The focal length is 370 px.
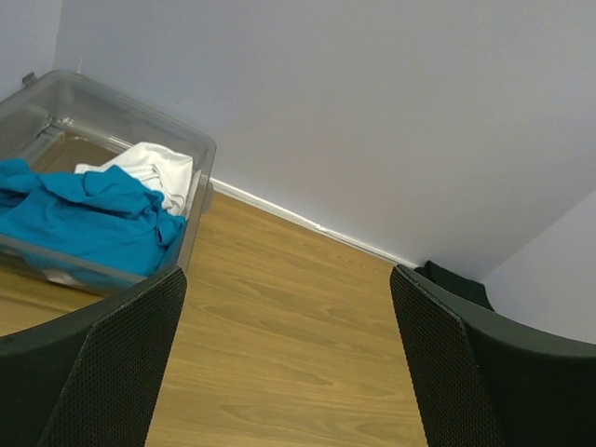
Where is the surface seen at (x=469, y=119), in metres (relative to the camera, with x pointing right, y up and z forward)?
(0.358, 0.231, 0.766)

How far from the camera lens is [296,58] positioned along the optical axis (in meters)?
0.665

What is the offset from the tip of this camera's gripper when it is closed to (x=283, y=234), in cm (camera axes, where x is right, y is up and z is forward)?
(-3.2, 0.4, 66.1)

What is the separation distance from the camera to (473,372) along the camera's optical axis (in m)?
0.079

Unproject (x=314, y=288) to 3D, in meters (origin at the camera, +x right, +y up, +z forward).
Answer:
(0.027, -0.119, 0.732)

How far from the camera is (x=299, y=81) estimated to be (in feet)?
2.270

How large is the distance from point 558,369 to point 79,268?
478 millimetres

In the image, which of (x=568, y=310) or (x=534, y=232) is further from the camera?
(x=534, y=232)

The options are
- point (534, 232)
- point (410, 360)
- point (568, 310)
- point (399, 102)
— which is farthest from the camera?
point (534, 232)

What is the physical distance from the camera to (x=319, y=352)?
0.617 m

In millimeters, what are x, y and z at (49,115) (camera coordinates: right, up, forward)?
(-439, 198, 630)

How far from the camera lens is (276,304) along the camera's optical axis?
2.112 feet

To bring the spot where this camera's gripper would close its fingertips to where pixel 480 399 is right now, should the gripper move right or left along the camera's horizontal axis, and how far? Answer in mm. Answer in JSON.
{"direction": "right", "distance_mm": 44}

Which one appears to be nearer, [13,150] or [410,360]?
[410,360]

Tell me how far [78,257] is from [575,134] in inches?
39.24

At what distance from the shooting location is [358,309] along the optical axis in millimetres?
756

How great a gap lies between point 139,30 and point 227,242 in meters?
0.399

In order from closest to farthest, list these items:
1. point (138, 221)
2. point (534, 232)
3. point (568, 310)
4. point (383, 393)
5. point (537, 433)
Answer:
point (537, 433) < point (138, 221) < point (383, 393) < point (568, 310) < point (534, 232)

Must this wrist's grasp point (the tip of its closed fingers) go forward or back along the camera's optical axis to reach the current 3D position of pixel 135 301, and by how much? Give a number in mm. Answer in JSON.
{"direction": "back", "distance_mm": 44}

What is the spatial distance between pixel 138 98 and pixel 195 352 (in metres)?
0.490

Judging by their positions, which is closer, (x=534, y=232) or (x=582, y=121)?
(x=582, y=121)

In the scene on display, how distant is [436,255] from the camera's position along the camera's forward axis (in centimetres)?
102.7

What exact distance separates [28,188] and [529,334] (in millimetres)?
577

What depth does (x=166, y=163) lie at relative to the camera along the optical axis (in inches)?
27.71

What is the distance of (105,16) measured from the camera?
0.601m

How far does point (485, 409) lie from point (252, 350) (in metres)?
0.509

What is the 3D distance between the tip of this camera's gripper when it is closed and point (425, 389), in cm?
6.7
